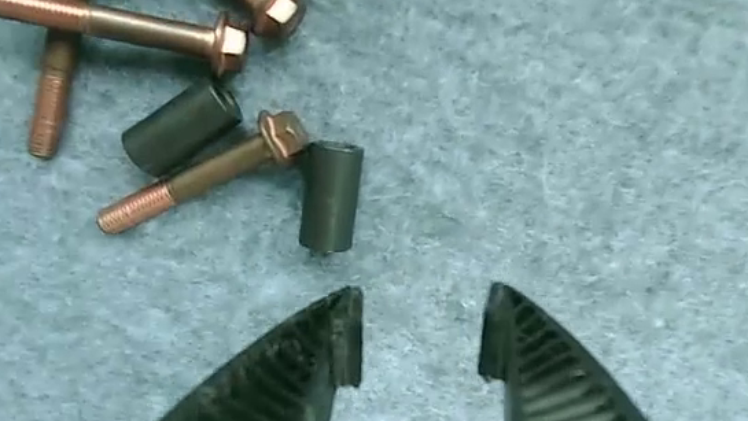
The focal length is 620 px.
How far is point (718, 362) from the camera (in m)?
0.23
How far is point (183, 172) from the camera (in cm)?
19.9
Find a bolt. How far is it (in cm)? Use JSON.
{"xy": [282, 137], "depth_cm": 19.2}
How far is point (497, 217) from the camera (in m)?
0.21
